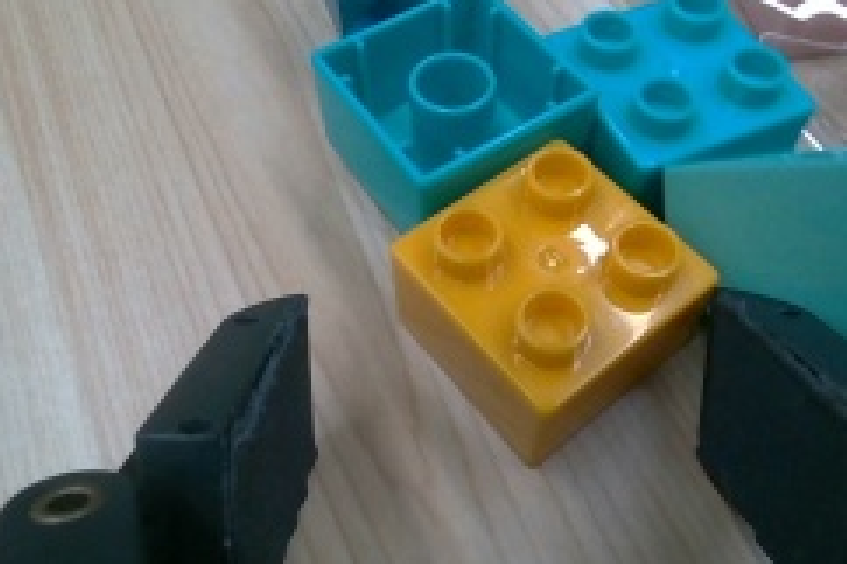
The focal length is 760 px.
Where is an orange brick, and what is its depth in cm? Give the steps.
Position in the image: (554, 285)
Edges: (469, 193), (632, 381)
Size in pixels = sqrt((632 - 469)^2 + (381 - 193)^2) = 249 px
Real size ≈ 3.3 cm
Depth = focal length * real size / size in pixels = 760 * 3.3 / 249 = 10.1 cm
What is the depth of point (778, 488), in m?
0.075
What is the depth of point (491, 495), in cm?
10.4
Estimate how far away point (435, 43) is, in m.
0.123
